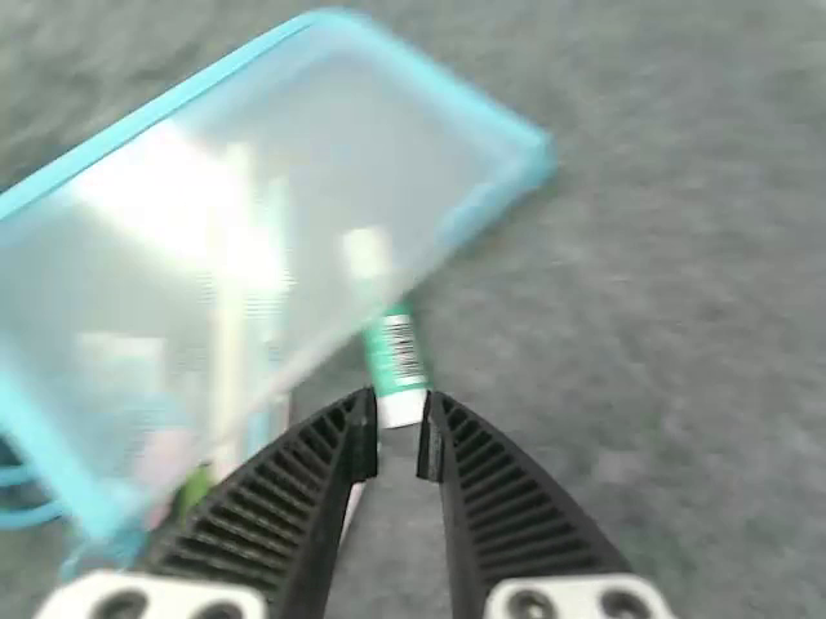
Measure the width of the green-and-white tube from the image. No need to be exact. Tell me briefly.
To fit around the green-and-white tube, the fingers should spread 0.02 metres.

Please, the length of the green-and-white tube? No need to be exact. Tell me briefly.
The true length of the green-and-white tube, not its pixel size, is 0.05 metres.

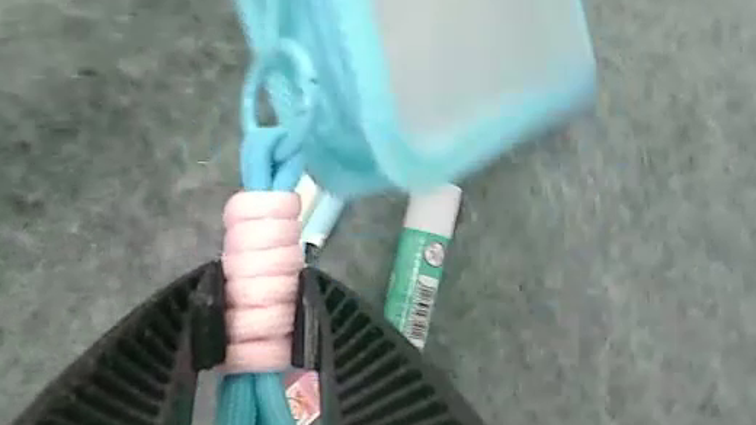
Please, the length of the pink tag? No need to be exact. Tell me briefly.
The true length of the pink tag, not its pixel size, is 0.04 metres.

